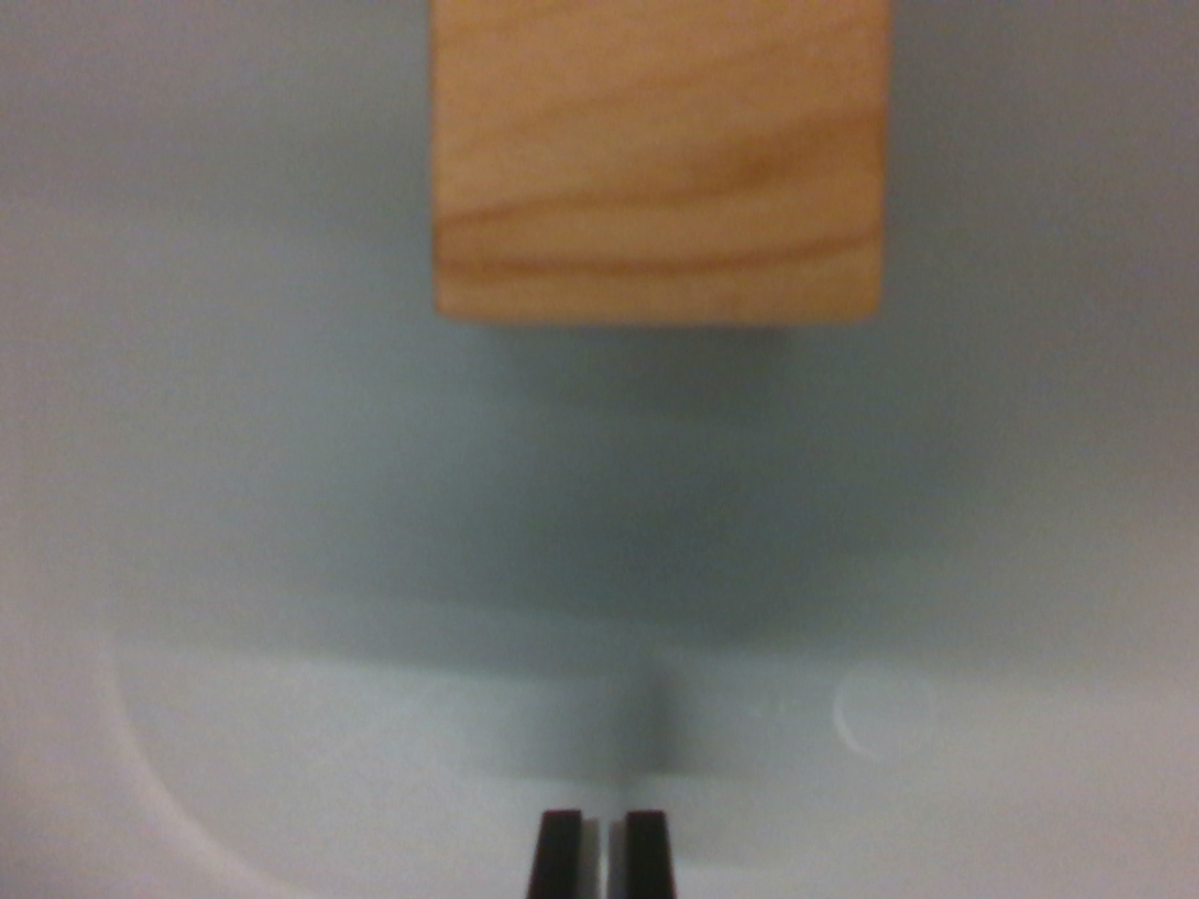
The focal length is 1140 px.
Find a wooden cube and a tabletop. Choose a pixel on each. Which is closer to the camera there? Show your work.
Wooden cube: pixel (654, 158), depth ~ 10.8 cm
Tabletop: pixel (280, 487), depth ~ 15.2 cm
Comparison: 10.8 < 15.2
Closer to the camera: wooden cube
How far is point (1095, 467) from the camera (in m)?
0.15
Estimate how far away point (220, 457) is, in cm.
15.2
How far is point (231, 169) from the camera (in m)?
0.15
